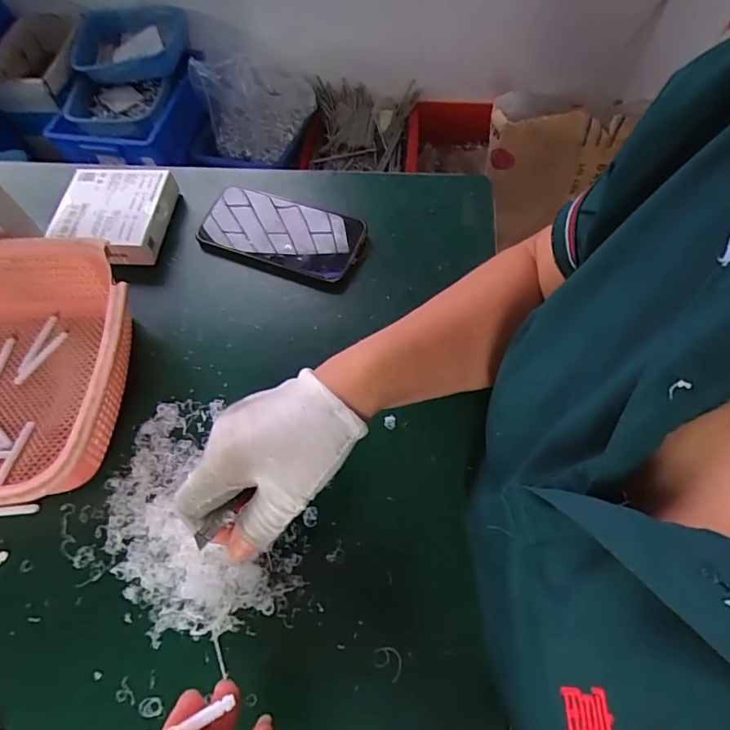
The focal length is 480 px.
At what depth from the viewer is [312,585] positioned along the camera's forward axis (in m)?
0.338

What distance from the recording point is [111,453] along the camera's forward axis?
1.265 feet

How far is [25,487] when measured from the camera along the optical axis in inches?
11.88

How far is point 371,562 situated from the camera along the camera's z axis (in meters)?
0.345

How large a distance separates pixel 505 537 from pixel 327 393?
0.400ft

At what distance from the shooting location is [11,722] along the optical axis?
1.016ft

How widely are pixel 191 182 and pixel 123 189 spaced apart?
2.63 inches

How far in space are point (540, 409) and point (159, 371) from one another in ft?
1.051

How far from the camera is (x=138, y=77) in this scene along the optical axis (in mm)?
1175

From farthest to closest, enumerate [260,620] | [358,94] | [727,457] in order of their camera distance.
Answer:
[358,94]
[260,620]
[727,457]

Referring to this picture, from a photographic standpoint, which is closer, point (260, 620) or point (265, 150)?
point (260, 620)

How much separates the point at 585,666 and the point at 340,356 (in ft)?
0.687

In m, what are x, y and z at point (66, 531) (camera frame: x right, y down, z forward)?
(-0.223, 0.125, 0.357)

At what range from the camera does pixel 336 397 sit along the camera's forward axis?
0.277 m

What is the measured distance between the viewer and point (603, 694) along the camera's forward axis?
0.560ft

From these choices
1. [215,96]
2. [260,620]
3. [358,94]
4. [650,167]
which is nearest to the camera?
[650,167]

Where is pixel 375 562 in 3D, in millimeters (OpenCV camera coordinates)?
(7, 142, 345)

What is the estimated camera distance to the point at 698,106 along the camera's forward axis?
20.1cm

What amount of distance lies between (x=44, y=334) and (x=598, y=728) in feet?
1.575

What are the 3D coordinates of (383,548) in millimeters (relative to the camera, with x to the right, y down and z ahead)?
(13, 134, 349)

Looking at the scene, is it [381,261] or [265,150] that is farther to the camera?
[265,150]

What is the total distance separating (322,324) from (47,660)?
0.315 metres
